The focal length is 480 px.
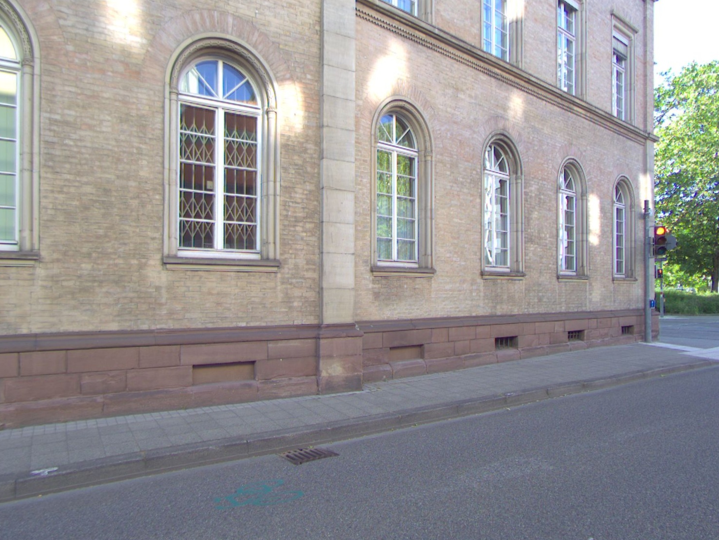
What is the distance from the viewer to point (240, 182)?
22.7ft

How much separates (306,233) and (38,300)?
134 inches

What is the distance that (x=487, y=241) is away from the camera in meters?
10.6

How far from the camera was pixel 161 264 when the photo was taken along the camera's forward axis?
5.75 metres

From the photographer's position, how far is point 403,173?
8859 mm

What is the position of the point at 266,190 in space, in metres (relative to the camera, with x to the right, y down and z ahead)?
(-1.28, -1.04, 6.54)

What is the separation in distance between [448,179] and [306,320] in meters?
4.12

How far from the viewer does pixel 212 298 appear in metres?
6.12

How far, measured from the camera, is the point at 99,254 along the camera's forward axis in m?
5.40

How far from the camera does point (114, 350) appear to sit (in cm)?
539

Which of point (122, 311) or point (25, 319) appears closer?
point (25, 319)

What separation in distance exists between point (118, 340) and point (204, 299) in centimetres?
113

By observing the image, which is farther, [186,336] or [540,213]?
[540,213]

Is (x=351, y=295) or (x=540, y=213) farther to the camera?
(x=540, y=213)

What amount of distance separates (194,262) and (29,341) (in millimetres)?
1969

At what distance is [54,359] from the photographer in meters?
5.04

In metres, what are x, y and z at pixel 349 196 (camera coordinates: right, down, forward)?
(-0.16, -1.07, 7.36)

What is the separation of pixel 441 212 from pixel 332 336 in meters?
3.56

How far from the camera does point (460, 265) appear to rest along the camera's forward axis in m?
9.54

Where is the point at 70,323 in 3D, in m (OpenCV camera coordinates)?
(-3.26, 0.58, 5.22)

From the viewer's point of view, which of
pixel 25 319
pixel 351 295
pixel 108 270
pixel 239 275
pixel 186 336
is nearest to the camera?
pixel 25 319

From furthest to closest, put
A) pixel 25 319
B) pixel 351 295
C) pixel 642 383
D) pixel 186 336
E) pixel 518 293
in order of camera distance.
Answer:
pixel 518 293, pixel 642 383, pixel 351 295, pixel 186 336, pixel 25 319

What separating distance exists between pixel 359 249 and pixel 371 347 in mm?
1533
